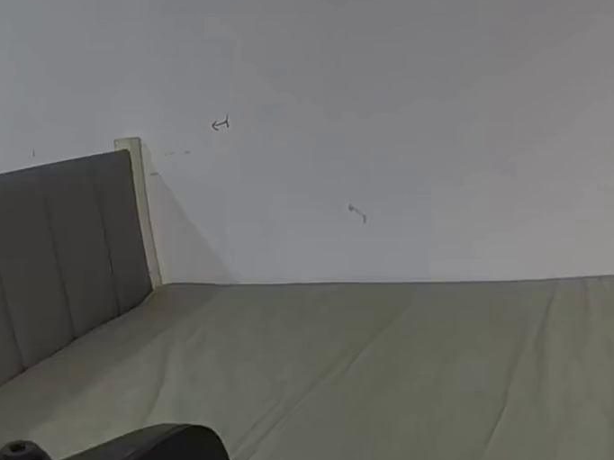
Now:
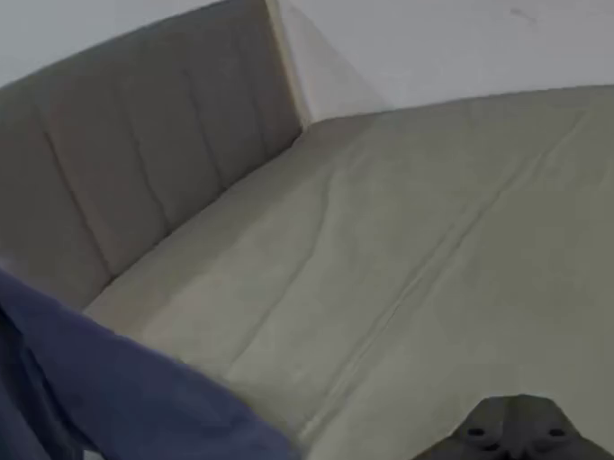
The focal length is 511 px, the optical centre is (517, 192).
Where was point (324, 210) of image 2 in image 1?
[161, 378]
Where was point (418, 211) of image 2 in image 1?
[241, 392]
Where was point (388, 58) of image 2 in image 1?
[235, 234]
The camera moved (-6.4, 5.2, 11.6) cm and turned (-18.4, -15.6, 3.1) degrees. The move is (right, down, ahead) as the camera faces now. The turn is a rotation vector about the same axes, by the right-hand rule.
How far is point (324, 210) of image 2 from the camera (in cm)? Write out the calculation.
In image 1: (161, 378)
Lens distortion: too large to triangulate
Depth ≈ 72.5 cm
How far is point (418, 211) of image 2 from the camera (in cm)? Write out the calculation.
In image 1: (241, 392)
Lens distortion: too large to triangulate
Depth ≈ 67.0 cm
